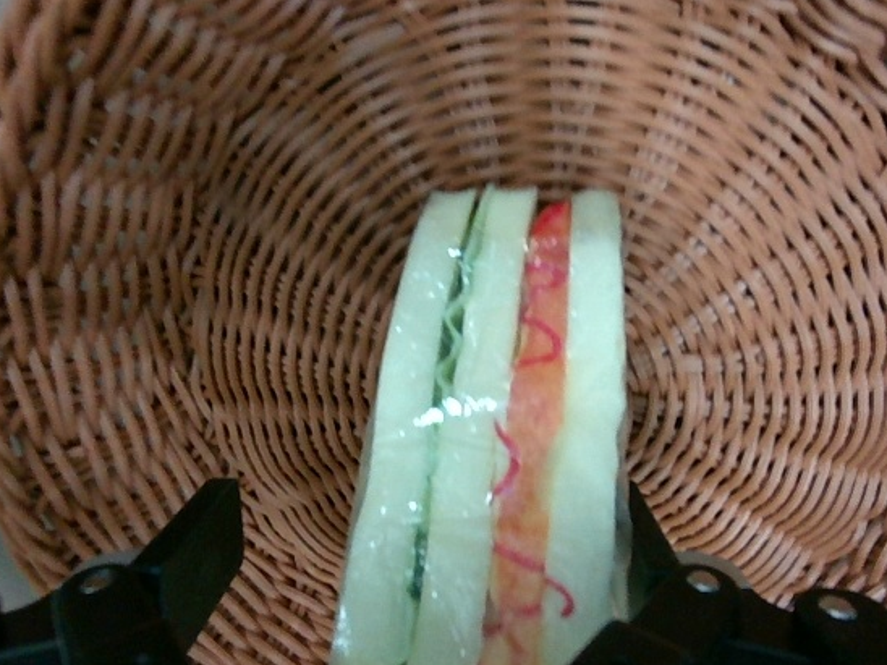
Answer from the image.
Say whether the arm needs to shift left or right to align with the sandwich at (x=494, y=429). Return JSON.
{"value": "right"}
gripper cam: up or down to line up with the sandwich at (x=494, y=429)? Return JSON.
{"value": "up"}
